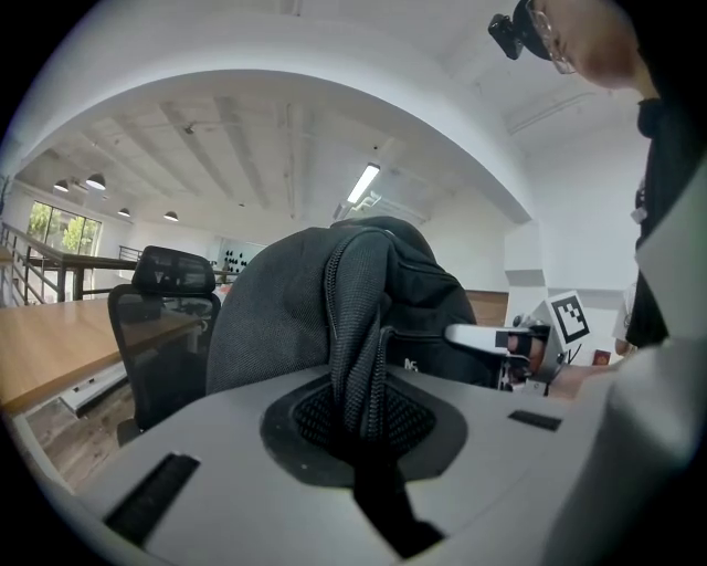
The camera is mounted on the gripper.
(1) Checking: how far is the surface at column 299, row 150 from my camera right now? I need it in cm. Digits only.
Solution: 254
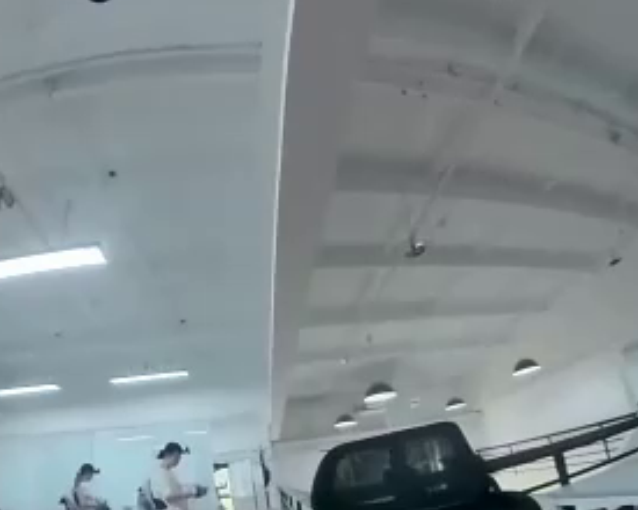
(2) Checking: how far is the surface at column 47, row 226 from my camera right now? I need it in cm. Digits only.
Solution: 318
